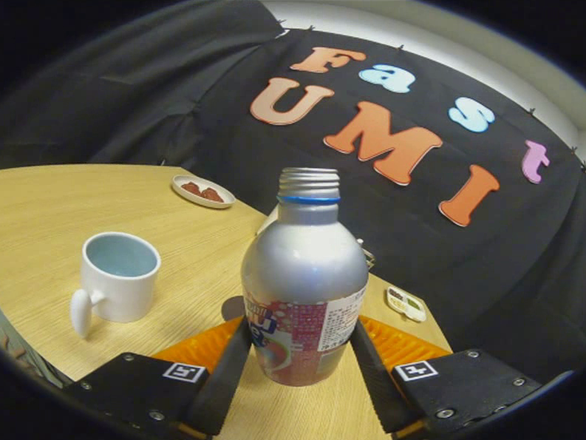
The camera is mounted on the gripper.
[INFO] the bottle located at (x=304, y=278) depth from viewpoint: 10 cm.
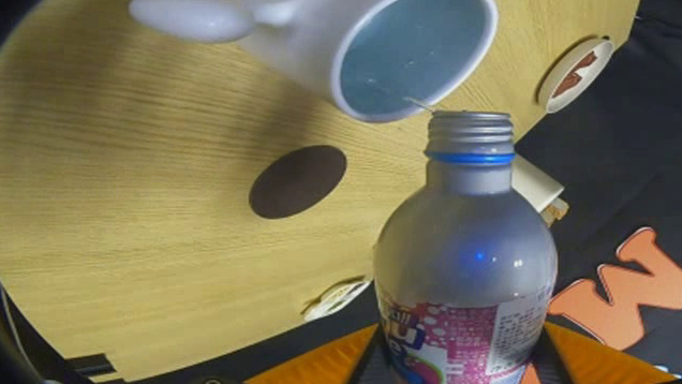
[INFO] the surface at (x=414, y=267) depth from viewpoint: 10 cm.
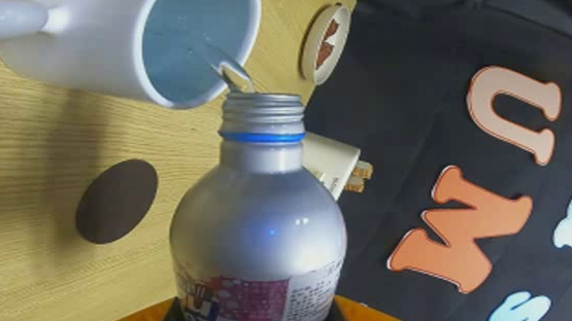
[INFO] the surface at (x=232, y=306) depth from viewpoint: 10 cm.
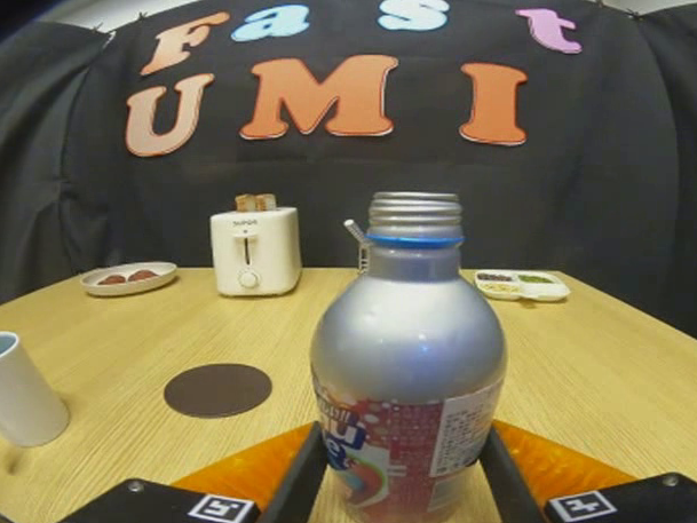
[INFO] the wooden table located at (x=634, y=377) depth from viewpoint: 25 cm.
